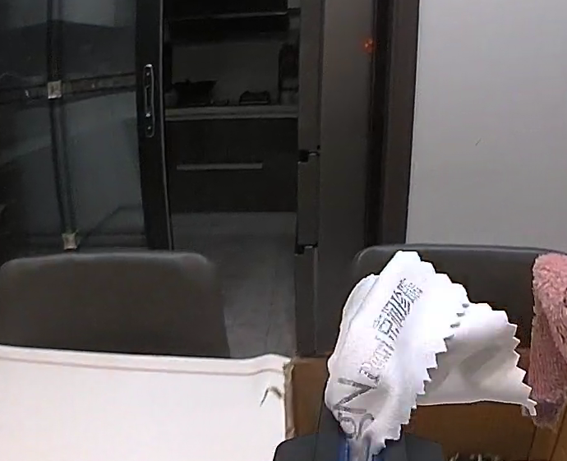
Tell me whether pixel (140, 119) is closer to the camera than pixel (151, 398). no
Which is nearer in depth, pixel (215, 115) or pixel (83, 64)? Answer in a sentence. Of the two, pixel (215, 115) and pixel (83, 64), the one nearest the camera is pixel (83, 64).
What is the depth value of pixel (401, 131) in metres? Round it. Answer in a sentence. The distance from the camera to pixel (401, 131) is 1.4 metres.
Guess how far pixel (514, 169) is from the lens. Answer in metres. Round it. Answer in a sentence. The distance between the camera and pixel (514, 169) comes out to 1.4 metres.
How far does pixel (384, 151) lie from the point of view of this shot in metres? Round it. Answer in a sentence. The depth of pixel (384, 151) is 1.4 metres.
